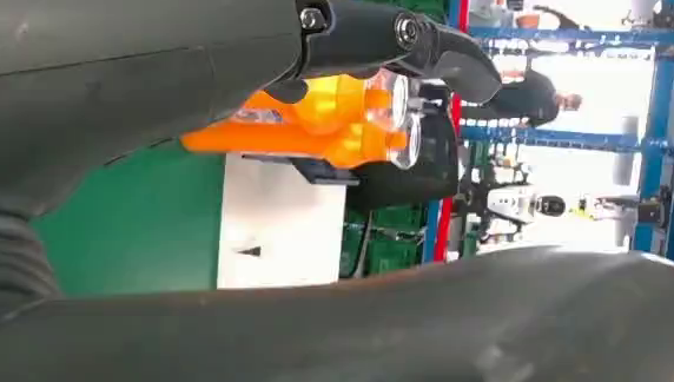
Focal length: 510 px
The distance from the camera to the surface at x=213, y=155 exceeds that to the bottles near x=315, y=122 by 242 mm.
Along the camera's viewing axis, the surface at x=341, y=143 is 559 mm out.
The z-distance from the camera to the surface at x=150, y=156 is 600 mm.
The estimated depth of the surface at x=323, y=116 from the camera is 480 mm.
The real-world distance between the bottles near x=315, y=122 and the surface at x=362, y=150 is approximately 104 mm.
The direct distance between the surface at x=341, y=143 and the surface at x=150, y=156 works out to 223 mm.
